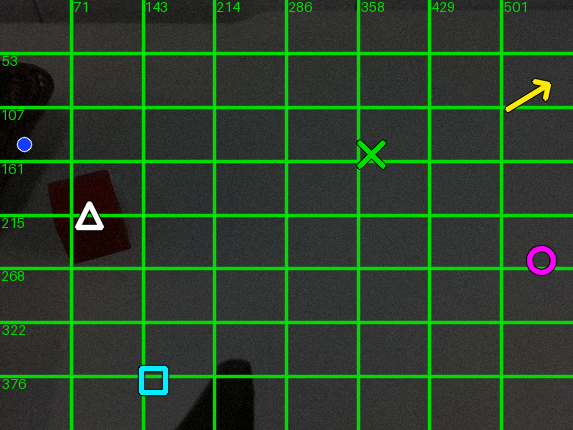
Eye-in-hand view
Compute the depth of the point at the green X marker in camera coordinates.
0.569 metres.
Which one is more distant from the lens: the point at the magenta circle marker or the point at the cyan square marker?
The point at the magenta circle marker.
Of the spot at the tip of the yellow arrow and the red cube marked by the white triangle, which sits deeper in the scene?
The spot at the tip of the yellow arrow.
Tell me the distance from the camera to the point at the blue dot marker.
0.524 metres.
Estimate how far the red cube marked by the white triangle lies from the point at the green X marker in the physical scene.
0.266 metres.
